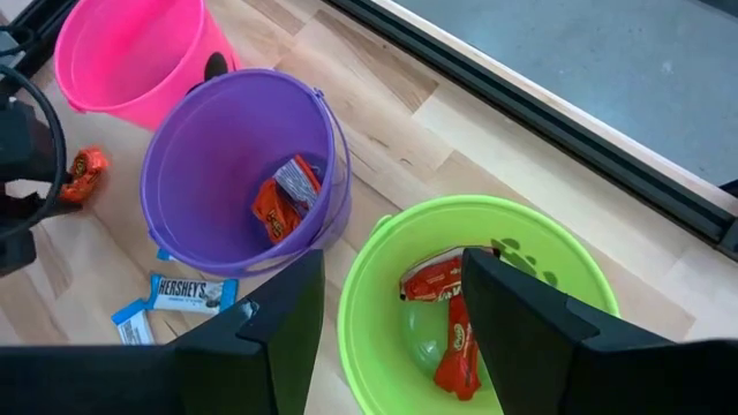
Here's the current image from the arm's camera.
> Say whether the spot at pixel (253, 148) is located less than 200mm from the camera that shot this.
No
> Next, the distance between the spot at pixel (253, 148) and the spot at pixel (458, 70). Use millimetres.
204
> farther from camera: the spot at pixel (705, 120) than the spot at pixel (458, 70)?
Yes
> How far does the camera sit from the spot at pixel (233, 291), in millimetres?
351
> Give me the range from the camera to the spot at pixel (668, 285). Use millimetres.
282
